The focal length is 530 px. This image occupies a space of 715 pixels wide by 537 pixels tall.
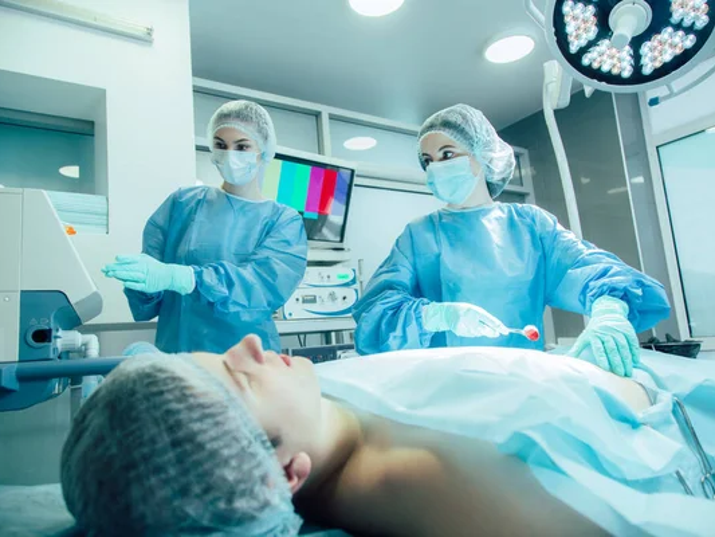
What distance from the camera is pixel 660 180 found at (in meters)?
3.53

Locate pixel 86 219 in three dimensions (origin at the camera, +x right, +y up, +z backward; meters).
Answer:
(-1.04, 0.19, -2.01)

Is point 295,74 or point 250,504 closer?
point 250,504

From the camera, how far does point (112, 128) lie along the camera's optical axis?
2110 millimetres

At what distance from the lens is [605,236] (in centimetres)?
376

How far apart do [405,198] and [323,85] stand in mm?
952

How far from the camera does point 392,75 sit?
339 cm

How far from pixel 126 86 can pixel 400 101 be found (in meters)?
2.06

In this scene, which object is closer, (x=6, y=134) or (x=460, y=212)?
(x=460, y=212)

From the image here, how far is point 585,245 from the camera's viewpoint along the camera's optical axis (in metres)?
1.58

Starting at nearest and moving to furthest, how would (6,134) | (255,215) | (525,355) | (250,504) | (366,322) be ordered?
(250,504) < (525,355) < (366,322) < (255,215) < (6,134)

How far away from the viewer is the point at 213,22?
2742mm

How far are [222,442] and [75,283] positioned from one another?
717 mm

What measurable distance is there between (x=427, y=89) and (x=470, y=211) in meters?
2.12

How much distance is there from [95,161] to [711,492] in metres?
2.35

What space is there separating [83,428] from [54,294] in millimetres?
582

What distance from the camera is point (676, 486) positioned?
2.73 feet

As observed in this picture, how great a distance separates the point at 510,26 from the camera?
2996 mm

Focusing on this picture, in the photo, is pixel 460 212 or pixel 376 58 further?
pixel 376 58

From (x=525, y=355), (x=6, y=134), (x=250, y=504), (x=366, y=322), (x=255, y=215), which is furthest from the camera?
(x=6, y=134)

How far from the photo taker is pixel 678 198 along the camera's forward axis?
3.46 metres

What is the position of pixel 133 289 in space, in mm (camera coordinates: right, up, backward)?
(-709, -66, -1658)

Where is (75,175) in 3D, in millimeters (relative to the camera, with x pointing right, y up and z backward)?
(-1277, 423, -2370)
